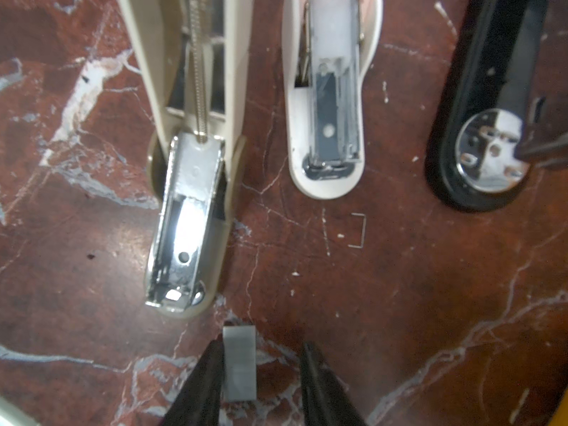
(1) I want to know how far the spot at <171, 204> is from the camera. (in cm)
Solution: 7.5
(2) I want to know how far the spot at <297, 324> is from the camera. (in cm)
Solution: 9.9
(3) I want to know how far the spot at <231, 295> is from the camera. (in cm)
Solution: 9.6
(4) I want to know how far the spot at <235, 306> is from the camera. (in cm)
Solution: 9.6
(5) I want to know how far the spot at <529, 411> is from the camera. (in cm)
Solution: 11.1
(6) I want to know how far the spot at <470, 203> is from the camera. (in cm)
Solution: 9.9
